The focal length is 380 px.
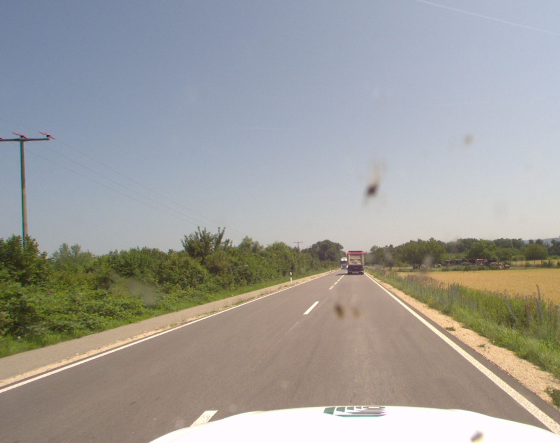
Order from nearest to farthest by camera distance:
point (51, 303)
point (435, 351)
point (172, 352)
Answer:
point (435, 351), point (172, 352), point (51, 303)

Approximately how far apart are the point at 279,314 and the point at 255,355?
5564 mm

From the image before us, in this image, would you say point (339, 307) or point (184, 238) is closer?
point (339, 307)

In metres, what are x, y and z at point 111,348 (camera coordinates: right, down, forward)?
(-3.43, 2.68, 8.55)

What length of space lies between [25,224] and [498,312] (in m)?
31.7

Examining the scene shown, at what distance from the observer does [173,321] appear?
1387 cm

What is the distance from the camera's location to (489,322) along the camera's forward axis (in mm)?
7940

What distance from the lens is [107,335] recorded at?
1220cm

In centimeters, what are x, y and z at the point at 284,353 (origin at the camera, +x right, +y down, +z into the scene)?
(11, 225, 643)

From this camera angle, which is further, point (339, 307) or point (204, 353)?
point (339, 307)

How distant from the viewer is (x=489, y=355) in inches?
223

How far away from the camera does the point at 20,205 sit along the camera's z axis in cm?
3051

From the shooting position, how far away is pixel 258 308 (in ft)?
48.4

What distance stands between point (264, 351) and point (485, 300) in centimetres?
864

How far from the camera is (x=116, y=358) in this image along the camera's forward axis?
24.2ft

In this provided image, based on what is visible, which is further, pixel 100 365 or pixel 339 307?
pixel 339 307

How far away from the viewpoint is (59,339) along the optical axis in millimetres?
11687

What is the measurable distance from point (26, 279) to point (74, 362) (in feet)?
77.1

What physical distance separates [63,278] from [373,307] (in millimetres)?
24331

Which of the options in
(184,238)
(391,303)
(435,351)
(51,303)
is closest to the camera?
(435,351)

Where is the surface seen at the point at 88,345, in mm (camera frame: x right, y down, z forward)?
(-4762, 3167, 10485)

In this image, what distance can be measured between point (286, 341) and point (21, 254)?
25515 mm

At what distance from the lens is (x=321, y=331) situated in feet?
27.6
